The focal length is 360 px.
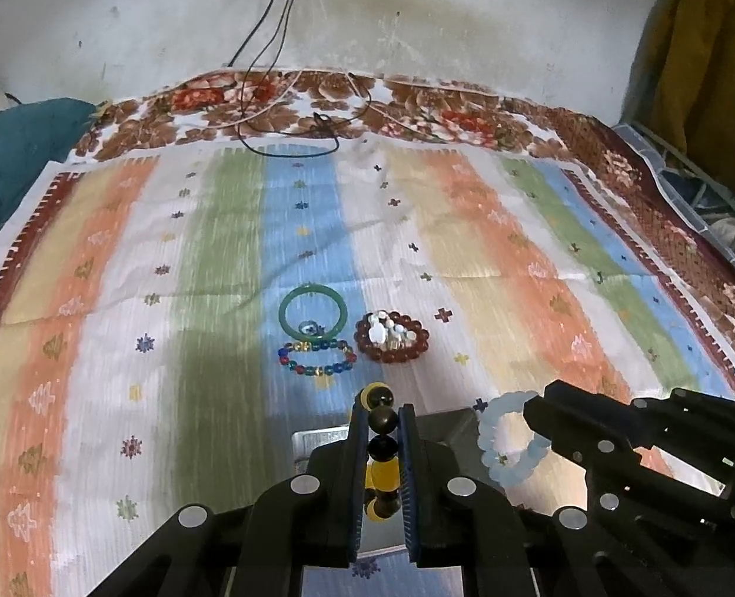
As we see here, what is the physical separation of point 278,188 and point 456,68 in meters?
0.715

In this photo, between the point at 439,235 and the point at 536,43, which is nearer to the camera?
the point at 439,235

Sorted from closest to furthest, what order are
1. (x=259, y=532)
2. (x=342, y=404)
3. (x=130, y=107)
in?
1. (x=259, y=532)
2. (x=342, y=404)
3. (x=130, y=107)

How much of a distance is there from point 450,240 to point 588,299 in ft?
0.756

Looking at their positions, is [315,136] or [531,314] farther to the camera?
[315,136]

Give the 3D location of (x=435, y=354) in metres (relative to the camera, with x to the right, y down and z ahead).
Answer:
(0.071, 0.058, 0.368)

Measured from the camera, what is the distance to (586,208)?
705mm

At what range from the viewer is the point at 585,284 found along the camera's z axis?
499mm

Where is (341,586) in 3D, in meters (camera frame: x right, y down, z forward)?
(-0.022, 0.209, 0.203)

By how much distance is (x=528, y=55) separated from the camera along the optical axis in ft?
2.792

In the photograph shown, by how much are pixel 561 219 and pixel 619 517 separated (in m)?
0.674

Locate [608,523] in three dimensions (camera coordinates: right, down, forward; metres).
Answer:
(0.072, 0.066, 0.075)

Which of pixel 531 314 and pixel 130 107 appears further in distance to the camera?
pixel 130 107

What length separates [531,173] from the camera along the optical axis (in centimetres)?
74.5

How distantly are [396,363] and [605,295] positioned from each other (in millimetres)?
381

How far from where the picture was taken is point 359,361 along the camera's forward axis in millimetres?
354

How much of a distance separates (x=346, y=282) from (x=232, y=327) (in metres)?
0.141

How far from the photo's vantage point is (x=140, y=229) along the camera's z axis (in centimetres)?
44.6

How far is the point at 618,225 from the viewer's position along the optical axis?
0.695 m

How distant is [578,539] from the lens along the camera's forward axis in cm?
5.1

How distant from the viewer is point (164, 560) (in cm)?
4.8

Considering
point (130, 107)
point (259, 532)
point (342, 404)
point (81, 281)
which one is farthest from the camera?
point (130, 107)

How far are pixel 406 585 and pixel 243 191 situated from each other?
0.550 meters
